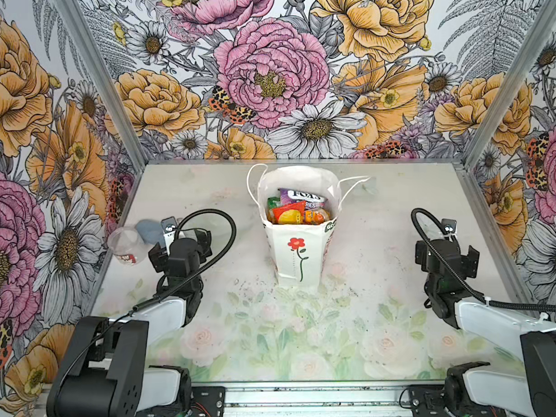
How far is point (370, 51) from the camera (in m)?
0.964
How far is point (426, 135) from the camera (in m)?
1.203
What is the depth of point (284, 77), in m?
1.017
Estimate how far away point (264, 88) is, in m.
1.043
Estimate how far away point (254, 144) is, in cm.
121.2
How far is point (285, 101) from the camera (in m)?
1.076
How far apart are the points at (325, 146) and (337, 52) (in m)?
0.346
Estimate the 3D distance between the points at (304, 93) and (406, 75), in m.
0.305
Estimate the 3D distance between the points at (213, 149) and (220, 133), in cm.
8.4
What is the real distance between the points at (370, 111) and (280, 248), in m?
0.582
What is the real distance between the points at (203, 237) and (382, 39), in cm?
71.2
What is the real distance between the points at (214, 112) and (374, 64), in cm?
51.1
